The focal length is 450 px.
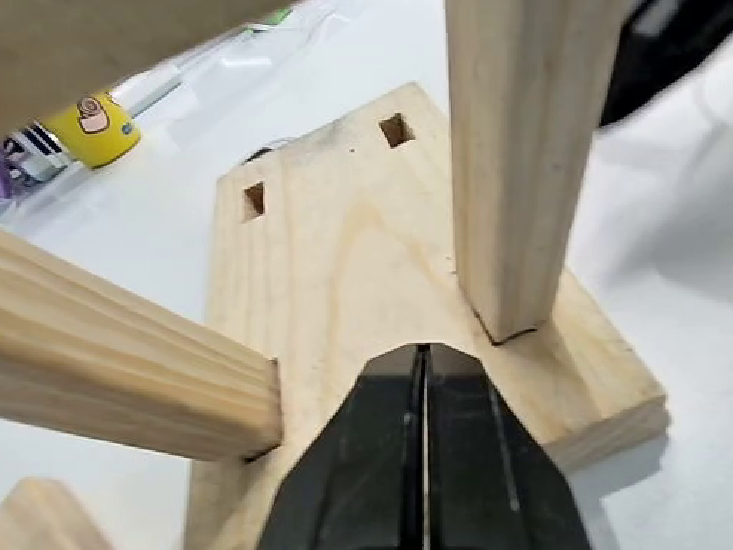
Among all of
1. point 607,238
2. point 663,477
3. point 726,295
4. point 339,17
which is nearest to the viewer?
point 663,477

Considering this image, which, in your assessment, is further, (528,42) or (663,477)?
(663,477)

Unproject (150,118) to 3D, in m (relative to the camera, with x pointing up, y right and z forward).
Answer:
(0.184, -0.254, 0.600)

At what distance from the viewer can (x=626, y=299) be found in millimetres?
146

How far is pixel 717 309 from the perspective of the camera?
0.424ft

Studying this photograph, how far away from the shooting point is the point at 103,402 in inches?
3.67

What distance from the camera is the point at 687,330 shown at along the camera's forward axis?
0.422 feet

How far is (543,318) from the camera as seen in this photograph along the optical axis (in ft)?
0.414

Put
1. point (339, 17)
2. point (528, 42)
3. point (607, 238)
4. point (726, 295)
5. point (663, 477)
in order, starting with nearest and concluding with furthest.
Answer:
point (528, 42) < point (663, 477) < point (726, 295) < point (607, 238) < point (339, 17)

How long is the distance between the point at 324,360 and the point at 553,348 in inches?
2.80

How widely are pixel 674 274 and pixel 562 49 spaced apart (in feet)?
0.366

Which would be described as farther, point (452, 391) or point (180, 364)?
point (180, 364)

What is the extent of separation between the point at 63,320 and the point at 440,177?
152mm

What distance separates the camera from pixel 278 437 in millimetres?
129

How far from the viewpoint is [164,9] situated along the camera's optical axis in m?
0.059

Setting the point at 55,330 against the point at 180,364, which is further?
the point at 180,364

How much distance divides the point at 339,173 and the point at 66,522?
0.596 feet

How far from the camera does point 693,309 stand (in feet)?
0.435

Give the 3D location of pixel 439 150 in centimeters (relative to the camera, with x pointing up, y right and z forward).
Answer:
(5.8, 3.5, 21.7)

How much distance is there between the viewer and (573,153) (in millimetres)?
86

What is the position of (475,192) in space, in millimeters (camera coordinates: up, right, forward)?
(19, 25, 104)

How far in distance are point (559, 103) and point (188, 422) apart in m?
0.104

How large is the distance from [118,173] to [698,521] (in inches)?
21.16
